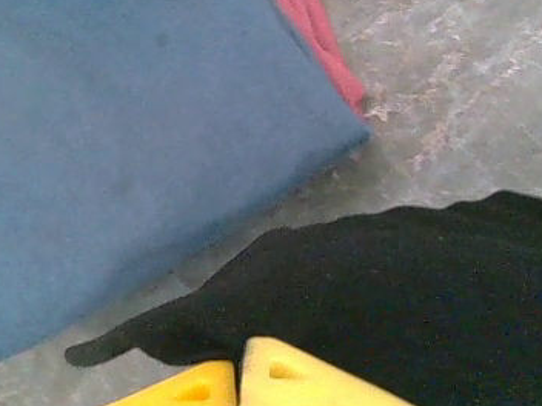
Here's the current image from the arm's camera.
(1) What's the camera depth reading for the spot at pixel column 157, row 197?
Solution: Roughly 0.267 m.
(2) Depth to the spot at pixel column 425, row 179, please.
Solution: Roughly 0.307 m.
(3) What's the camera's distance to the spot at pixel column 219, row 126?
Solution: Roughly 0.265 m.
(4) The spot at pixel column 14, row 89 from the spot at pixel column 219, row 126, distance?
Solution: Roughly 0.105 m.
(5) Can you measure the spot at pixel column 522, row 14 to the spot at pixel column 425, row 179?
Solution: Roughly 0.096 m.
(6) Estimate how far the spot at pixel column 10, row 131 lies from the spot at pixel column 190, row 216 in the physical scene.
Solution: Roughly 0.099 m.
